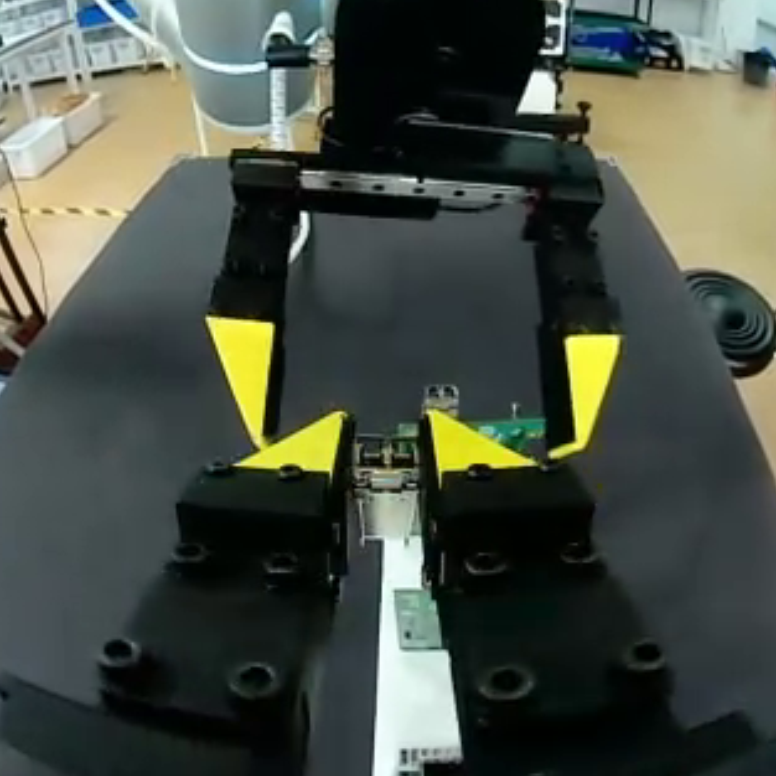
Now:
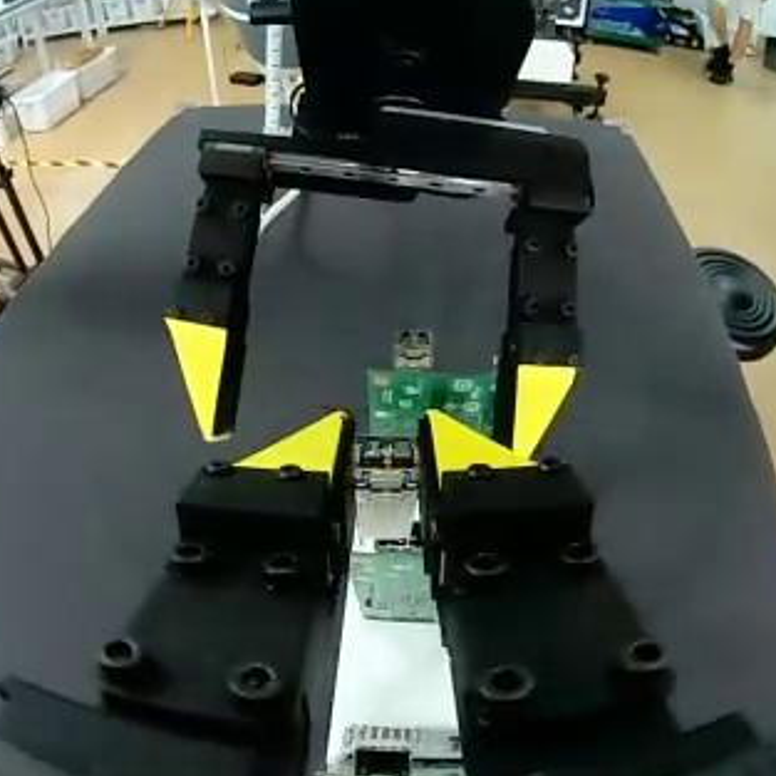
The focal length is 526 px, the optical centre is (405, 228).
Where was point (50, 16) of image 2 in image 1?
[35, 61]
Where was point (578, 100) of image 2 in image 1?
[562, 129]
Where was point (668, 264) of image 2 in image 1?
[660, 287]
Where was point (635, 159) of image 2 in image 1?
[623, 189]
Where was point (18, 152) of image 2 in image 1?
[9, 199]
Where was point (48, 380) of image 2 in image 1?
[67, 430]
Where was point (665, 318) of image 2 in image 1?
[660, 342]
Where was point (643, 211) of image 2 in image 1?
[633, 240]
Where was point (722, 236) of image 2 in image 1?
[712, 257]
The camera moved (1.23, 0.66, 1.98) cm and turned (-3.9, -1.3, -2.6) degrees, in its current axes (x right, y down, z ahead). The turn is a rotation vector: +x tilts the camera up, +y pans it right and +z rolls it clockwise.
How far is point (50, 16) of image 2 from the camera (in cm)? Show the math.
In image 1: (35, 61)
Lens distortion: too large to triangulate
Depth ~ 392.9 cm
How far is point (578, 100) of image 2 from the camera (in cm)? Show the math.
In image 1: (562, 129)
Lens distortion: too large to triangulate
Depth ~ 225.5 cm
